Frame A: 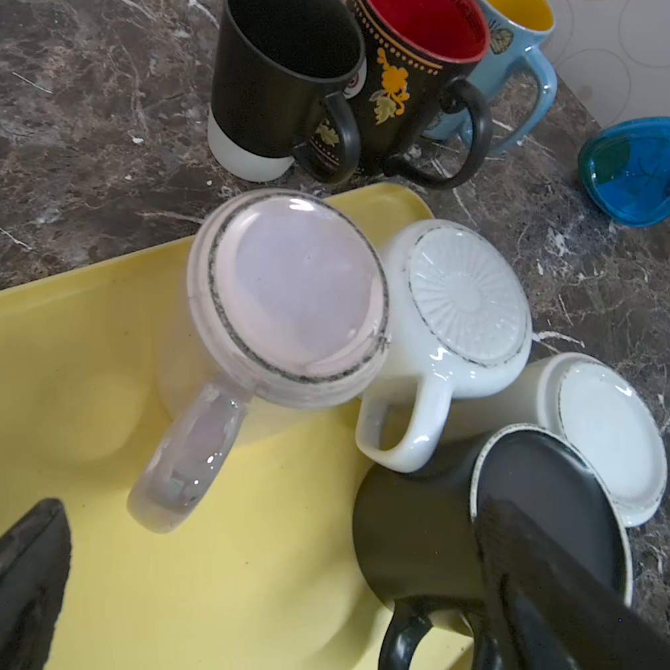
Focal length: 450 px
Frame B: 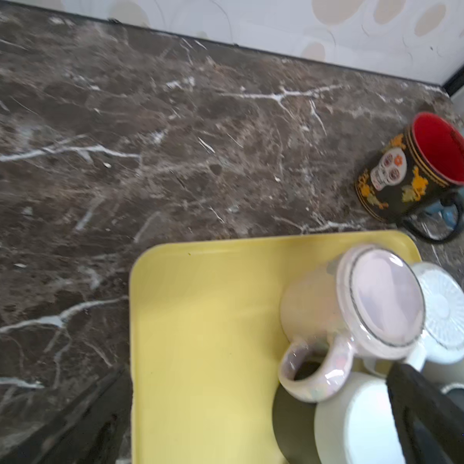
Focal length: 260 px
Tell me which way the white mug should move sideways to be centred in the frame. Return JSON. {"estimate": "left"}
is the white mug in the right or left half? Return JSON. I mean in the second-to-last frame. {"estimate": "right"}
